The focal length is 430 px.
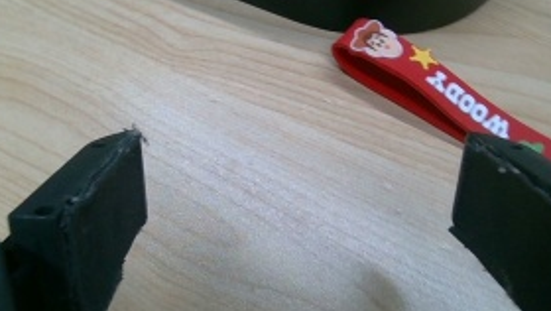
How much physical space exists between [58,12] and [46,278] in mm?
142

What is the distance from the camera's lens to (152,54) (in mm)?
161

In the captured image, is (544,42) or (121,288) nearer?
(121,288)

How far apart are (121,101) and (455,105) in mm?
114

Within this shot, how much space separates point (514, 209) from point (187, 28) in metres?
0.135

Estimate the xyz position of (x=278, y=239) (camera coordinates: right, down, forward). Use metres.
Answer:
(0.001, 0.024, 0.125)

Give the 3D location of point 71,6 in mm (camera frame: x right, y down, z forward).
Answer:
(-84, -62, 172)

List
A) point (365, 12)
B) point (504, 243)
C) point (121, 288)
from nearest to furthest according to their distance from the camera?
1. point (504, 243)
2. point (121, 288)
3. point (365, 12)

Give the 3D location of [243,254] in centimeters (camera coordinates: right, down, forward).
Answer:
(-0.9, 2.8, 12.1)

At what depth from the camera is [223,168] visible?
0.136 meters

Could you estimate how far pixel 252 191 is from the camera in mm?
132

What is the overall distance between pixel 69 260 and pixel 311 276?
0.071 meters

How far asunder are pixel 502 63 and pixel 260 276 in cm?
12.8

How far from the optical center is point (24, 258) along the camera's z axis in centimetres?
6.3

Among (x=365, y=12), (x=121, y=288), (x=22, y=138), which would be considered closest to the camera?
(x=121, y=288)

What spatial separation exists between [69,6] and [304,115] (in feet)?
0.356

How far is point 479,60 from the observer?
0.171 meters

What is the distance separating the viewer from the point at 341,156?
0.141 meters

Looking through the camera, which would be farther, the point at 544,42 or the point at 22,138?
the point at 544,42

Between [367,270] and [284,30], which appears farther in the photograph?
[284,30]

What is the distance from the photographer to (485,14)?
18.6cm

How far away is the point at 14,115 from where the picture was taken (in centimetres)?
14.1

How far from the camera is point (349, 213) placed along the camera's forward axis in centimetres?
13.0
